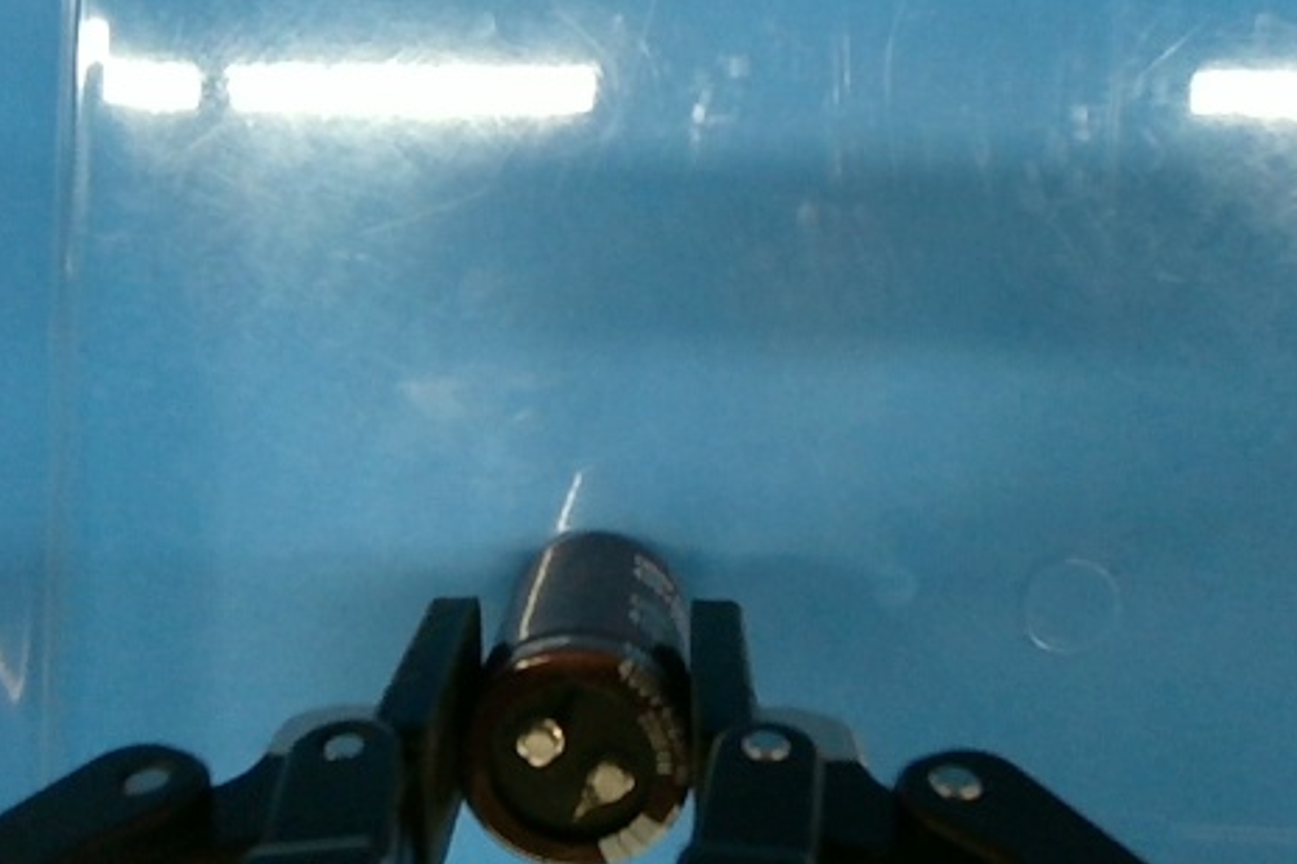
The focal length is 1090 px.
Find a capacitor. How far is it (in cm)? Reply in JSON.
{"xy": [580, 717], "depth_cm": 13.3}
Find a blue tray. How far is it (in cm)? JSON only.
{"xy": [884, 135], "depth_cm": 17.2}
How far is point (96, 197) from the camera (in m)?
0.176
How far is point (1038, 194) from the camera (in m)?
0.173
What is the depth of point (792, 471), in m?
0.179
